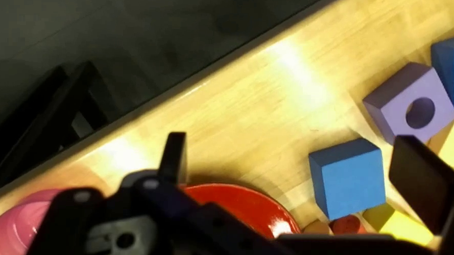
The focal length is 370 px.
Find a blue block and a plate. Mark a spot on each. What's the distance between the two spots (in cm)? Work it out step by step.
Blue block: pixel (351, 181), depth ≈ 44.0 cm
Plate: pixel (236, 201), depth ≈ 44.5 cm
Gap in the image plane ≈ 13.6 cm
Depth gap = 44.5 - 44.0 = 0.5 cm
Distance = √(gap in the image plane² + depth gap²) = √(13.6² + 0.5²) = 13.6 cm
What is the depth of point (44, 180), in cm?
42.6
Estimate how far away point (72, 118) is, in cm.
98.8
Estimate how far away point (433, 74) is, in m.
0.42
